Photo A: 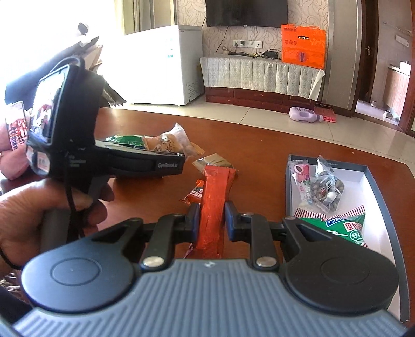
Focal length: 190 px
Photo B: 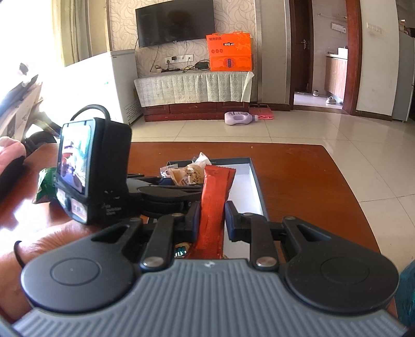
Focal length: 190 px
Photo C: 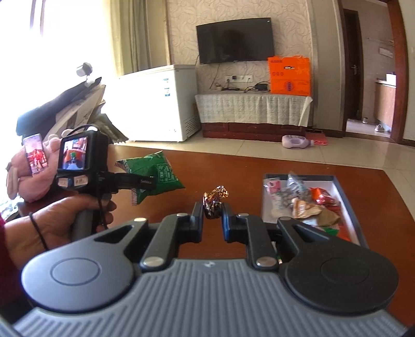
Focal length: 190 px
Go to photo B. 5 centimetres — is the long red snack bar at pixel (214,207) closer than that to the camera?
No
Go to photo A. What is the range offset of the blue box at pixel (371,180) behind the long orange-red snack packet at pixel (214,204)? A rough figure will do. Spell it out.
Fourteen centimetres
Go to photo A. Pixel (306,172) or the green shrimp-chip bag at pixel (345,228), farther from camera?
Pixel (306,172)
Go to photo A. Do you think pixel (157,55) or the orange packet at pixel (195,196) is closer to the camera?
The orange packet at pixel (195,196)
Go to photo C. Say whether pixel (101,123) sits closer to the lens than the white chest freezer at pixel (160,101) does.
Yes
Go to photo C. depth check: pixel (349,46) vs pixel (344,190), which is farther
Pixel (349,46)
